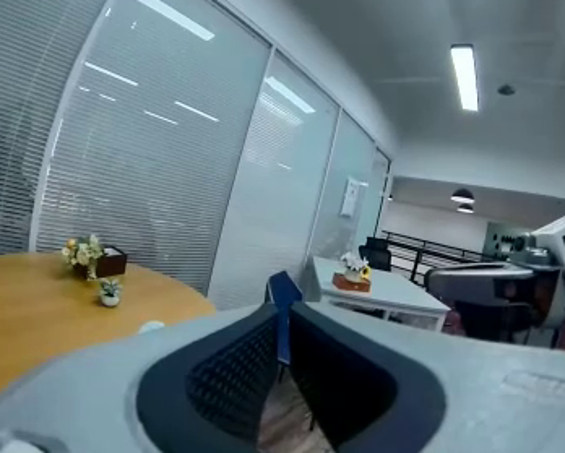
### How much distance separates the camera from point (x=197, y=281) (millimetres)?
1710 millimetres.

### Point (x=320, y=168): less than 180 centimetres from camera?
Nope.

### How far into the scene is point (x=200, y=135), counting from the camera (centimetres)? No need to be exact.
145 centimetres.

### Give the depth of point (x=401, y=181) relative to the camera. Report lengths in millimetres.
4699 millimetres.

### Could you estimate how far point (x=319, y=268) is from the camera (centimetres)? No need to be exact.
226 centimetres.

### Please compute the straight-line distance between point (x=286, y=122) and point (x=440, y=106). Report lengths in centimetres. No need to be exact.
345 centimetres.

